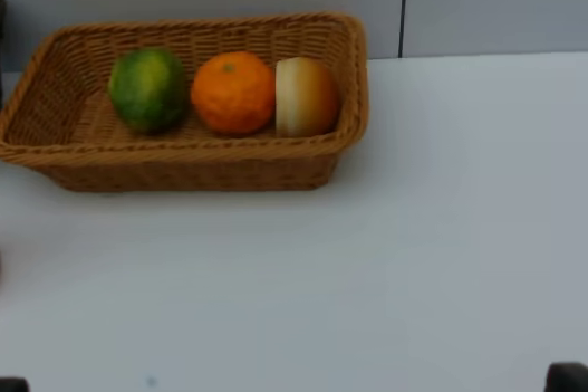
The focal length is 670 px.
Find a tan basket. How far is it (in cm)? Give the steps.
Pixel: (189, 167)
Endpoints: (5, 108), (368, 100)
Apparent size = sqrt((368 - 5)^2 + (108 - 100)^2) = 363 px
Physical size: about 26.1 cm
Distance = focal length * physical size / apparent size = 670 * 26.1 / 363 = 48.2 cm
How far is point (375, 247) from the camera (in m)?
0.45
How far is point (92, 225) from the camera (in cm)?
48.9
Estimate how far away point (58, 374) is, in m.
0.40
